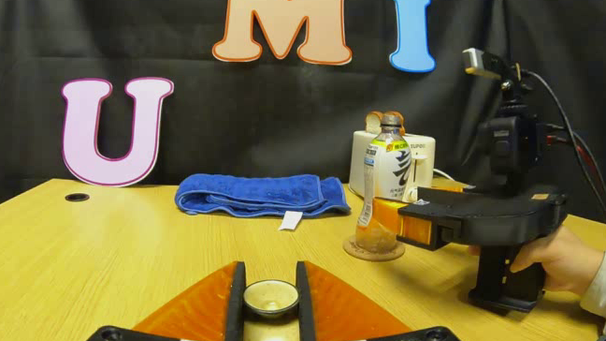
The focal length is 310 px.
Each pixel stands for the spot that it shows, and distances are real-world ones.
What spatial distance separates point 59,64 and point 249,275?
0.714 m

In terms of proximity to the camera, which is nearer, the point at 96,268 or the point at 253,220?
the point at 96,268

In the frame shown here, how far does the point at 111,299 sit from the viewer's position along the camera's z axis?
224 mm

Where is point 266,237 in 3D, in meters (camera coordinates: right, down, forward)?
(-0.052, 0.116, 0.440)

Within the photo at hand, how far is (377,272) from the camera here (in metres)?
0.339

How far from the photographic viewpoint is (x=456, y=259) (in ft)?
1.156

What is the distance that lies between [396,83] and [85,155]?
0.834 meters

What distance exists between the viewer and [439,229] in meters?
0.226

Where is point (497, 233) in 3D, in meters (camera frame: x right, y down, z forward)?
(0.142, 0.057, 0.182)

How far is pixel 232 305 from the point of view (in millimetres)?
119

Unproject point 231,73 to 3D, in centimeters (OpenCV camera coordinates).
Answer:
(-16.6, -25.5, 65.1)

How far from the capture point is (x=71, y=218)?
1.263 feet

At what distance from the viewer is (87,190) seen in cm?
54.3

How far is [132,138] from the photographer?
2.058ft

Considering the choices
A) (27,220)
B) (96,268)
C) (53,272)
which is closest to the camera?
(53,272)

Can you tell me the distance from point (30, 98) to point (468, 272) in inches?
38.05

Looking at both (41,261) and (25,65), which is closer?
(41,261)

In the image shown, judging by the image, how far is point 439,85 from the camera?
77.9cm

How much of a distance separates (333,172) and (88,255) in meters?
0.603

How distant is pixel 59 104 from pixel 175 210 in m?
0.447

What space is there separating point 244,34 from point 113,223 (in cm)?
54.7

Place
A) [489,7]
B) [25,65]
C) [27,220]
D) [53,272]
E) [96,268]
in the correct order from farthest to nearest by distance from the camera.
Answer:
[489,7] > [25,65] > [27,220] > [96,268] > [53,272]
